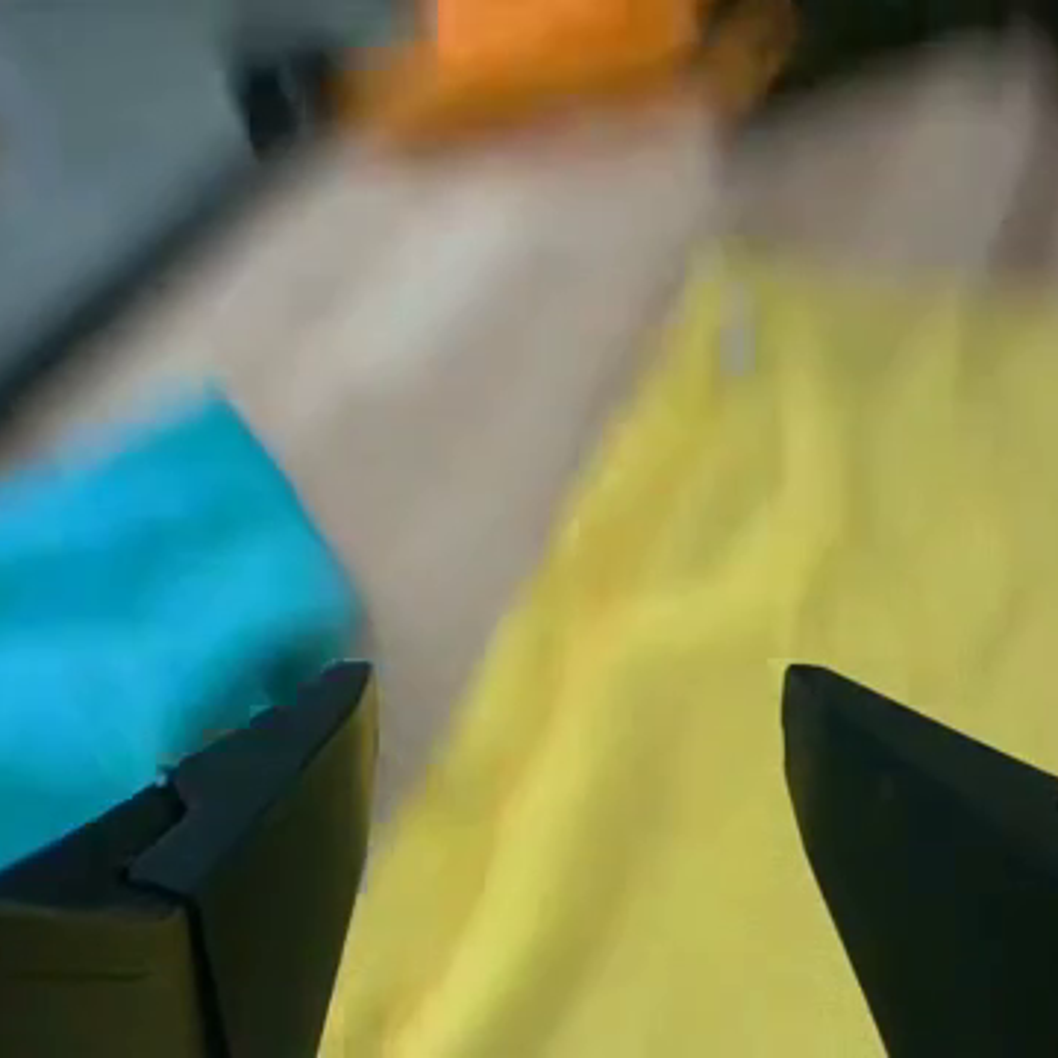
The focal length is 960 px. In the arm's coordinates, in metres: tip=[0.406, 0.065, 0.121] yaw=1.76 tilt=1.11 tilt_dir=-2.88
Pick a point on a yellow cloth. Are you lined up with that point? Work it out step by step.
Yellow cloth: pixel (927, 504)
Where the gripper would land if it went straight down: (625, 1022)
Gap right in the picture ≈ 0.097 m
Gap up in the picture ≈ 0.129 m
Picture right, in the arm's axes = (cos(yaw), sin(yaw)) = (cos(1.76), sin(1.76)) = (-0.188, 0.982)
Picture up, in the arm's axes = (-sin(yaw), cos(yaw)) = (-0.982, -0.188)
Move = gap right * picture right + gap up * picture up = 0.097 * (-0.188, 0.982) + 0.129 * (-0.982, -0.188) = (-0.145, 0.071) m
Target = tip + move = (0.406, 0.065) + (-0.145, 0.071) = (0.261, 0.136) m
Distance to move = sqrt((-0.145)^2 + 0.071^2) = 0.161 m
Lined up (within 0.02 m)? 0.161 >= 0.02, so no
